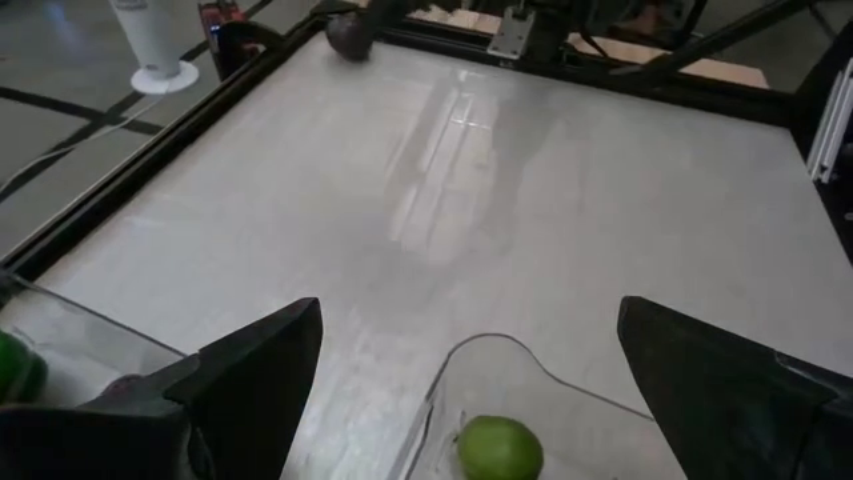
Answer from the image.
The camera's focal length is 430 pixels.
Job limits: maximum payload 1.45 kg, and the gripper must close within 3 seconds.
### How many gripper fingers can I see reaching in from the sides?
Two

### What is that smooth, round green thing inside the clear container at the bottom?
A green fruit, like a lime

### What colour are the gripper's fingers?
Black

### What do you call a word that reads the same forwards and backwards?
A palindrome

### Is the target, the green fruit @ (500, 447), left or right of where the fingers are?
right

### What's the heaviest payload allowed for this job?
1.45 kg

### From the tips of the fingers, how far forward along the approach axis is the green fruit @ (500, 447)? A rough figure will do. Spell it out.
one hundred one millimetres

